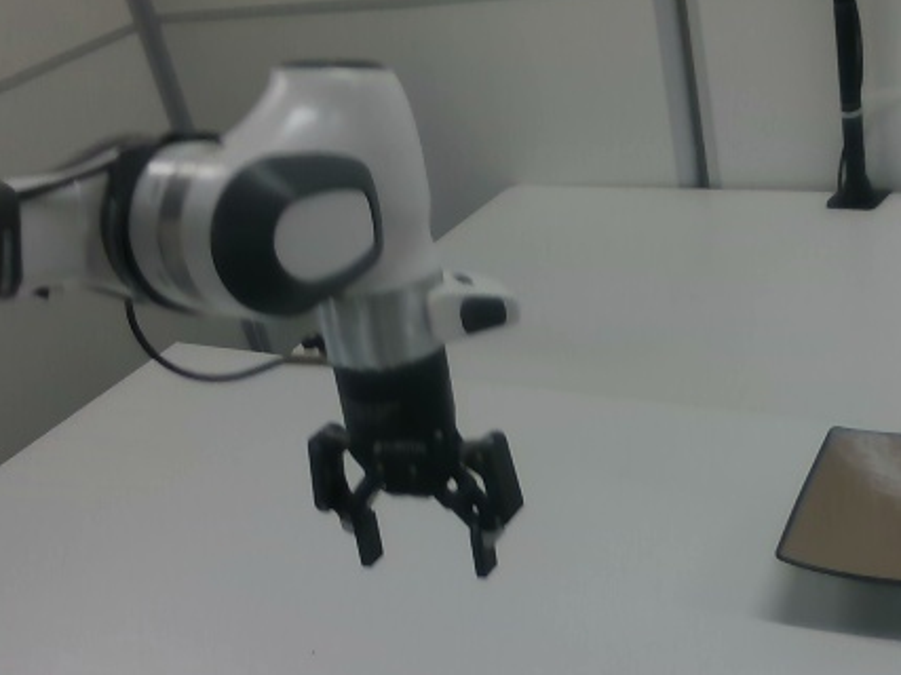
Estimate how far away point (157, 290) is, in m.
0.74
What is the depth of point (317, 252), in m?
0.71
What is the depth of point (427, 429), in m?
0.83
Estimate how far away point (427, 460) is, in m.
0.86
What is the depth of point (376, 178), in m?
0.75
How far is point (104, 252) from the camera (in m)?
0.74
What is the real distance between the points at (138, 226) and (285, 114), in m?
0.10
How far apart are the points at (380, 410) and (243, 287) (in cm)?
14.9
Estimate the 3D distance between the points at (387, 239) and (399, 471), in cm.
17.1
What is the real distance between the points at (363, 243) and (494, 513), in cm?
21.1
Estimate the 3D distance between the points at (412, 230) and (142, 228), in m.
0.16
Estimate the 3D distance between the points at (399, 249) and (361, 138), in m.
0.07
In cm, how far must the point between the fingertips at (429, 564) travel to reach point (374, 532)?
4.8
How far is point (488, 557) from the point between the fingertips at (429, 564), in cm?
5.5
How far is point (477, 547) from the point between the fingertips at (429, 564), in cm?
5.5
